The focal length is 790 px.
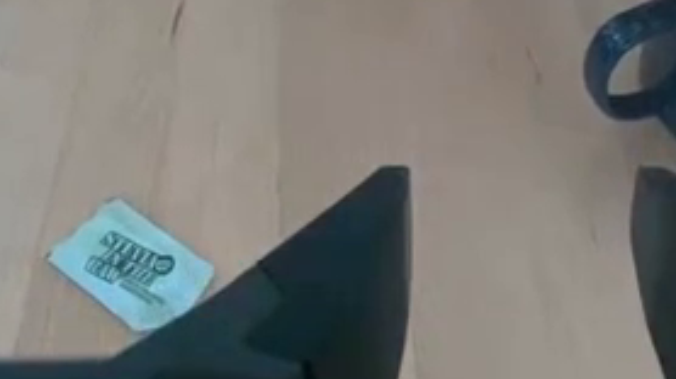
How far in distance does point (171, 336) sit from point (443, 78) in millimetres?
290

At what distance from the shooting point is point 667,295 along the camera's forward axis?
88mm

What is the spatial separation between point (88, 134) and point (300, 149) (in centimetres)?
9.4

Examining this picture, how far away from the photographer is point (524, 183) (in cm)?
30.8

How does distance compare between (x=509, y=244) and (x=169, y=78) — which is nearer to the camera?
(x=509, y=244)

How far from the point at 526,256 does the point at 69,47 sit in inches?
9.44

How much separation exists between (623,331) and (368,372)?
0.208 meters

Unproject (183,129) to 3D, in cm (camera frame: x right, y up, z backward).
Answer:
(-6.5, 2.6, -35.1)

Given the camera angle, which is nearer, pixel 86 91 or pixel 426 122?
pixel 426 122

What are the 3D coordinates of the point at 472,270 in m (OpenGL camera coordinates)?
(0.050, -0.029, -0.290)

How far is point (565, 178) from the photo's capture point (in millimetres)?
307

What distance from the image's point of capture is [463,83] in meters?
0.342

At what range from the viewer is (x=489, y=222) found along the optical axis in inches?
11.83

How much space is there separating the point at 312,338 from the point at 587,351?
221mm

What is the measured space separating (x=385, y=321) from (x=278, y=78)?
27.8cm

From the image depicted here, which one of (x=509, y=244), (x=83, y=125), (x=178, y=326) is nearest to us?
(x=178, y=326)

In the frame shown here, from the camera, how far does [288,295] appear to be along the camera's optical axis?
7.4 centimetres

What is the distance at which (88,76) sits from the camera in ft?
1.241

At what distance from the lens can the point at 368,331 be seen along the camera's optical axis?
0.084 m

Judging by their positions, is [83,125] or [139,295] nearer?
[139,295]

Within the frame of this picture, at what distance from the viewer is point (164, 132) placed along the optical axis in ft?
1.152

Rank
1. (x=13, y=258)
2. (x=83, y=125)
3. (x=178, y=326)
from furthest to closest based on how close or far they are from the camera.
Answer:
1. (x=83, y=125)
2. (x=13, y=258)
3. (x=178, y=326)

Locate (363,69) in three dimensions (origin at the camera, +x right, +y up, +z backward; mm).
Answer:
(12, 54, -355)
